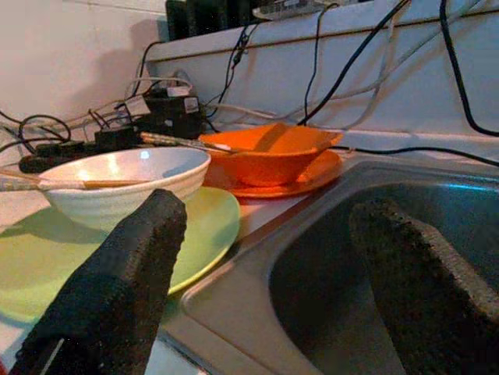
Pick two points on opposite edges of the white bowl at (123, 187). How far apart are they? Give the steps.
Real size ≈ 12.5 cm
Edge pixels: (52, 204), (207, 169)
Size in pixels = √((207 − 52)² + (204 − 169)²) = 159 px
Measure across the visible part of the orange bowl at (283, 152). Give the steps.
Real size ≈ 14.0 cm
Edge pixels: (215, 164), (332, 144)
Size in pixels = √((332 − 215)² + (164 − 144)²) = 119 px
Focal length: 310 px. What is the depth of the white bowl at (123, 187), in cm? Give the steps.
Distance from the camera = focal length × real size / size in pixels = 310 × 12.5 / 159 = 24.4 cm
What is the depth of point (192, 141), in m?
0.38
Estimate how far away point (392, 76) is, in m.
0.46
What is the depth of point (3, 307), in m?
0.20
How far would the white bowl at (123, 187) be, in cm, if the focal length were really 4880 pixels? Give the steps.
Distance from the camera = focal length × real size / size in pixels = 4880 × 12.5 / 159 = 383.6 cm
